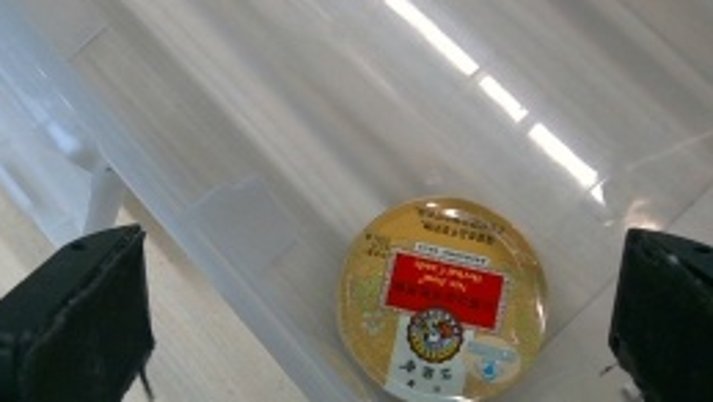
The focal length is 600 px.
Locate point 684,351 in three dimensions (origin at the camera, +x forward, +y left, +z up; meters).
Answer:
(0.081, -0.044, -0.020)

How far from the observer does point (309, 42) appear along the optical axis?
245 mm

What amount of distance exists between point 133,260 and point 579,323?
18.0 centimetres

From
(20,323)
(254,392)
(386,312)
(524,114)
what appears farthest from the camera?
(524,114)

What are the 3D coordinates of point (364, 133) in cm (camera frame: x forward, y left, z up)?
(23.7, -0.3, 2.6)

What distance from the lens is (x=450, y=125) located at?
238 mm

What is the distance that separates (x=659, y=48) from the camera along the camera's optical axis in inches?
9.58

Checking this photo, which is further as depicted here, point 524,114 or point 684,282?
point 524,114

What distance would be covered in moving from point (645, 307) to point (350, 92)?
0.17 metres

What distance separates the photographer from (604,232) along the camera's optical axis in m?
0.23

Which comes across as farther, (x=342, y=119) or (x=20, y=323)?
(x=342, y=119)

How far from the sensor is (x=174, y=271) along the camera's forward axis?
0.23 meters

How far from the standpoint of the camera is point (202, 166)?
235mm

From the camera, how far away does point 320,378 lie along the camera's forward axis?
0.22 metres

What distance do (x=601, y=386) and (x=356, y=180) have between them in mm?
117

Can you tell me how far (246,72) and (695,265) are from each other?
19.4 centimetres

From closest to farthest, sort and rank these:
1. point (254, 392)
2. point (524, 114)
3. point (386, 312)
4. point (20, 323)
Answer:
1. point (20, 323)
2. point (386, 312)
3. point (254, 392)
4. point (524, 114)

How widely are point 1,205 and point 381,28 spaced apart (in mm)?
169

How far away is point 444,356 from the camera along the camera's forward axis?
0.623 ft

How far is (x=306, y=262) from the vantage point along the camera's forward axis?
22.6cm

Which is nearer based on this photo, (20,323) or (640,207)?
(20,323)

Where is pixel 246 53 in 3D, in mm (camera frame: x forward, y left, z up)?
(244, 45, 60)

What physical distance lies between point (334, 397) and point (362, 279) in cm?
5.2
